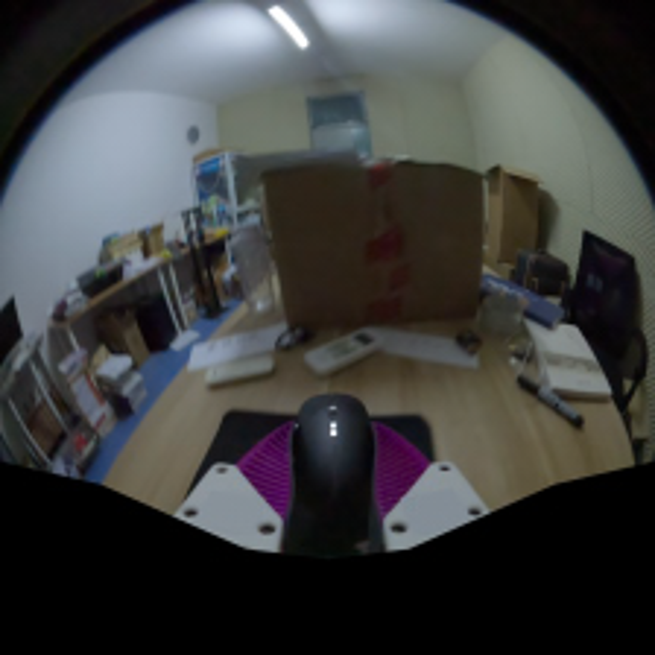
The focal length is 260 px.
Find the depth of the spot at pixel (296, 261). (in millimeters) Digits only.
441
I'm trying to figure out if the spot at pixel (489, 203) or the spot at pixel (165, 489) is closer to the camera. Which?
spot at pixel (165, 489)
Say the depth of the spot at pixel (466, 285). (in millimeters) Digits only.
453
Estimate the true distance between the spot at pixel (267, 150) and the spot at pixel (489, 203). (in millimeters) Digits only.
3194
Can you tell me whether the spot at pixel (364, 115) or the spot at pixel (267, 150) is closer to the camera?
spot at pixel (364, 115)
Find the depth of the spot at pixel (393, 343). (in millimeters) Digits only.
438
